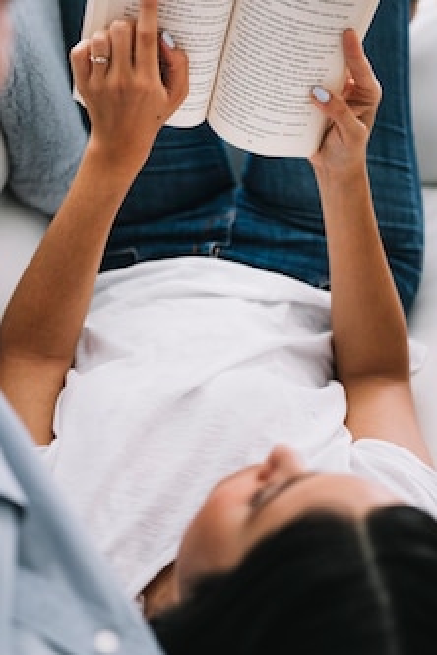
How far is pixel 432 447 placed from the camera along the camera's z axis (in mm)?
1179

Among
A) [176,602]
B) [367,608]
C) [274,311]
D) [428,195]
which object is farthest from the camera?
[428,195]

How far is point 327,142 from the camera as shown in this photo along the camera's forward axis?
119 cm

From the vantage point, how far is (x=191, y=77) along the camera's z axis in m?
1.15

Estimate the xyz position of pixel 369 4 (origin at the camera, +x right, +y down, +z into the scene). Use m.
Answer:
(0.14, -0.30, 1.09)

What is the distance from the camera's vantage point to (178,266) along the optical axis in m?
1.32

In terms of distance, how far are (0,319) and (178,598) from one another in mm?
486

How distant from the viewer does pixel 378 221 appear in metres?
1.38

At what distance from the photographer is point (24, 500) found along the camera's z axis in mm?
735

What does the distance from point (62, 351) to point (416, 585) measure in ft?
1.75

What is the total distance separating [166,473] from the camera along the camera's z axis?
1.01 m

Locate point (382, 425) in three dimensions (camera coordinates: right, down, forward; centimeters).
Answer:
(15, 9, 112)

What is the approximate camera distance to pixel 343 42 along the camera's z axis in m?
1.11

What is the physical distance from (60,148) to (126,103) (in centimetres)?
27

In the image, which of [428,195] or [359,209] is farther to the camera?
[428,195]

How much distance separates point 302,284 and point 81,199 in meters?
0.29

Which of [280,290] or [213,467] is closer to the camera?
[213,467]

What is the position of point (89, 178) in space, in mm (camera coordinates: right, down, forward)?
(-128, -148, 1158)

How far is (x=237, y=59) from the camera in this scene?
1.15m

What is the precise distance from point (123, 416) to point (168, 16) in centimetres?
37

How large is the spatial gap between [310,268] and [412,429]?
30 centimetres

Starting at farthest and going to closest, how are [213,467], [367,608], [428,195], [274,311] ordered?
1. [428,195]
2. [274,311]
3. [213,467]
4. [367,608]

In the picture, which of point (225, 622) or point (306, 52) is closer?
point (225, 622)
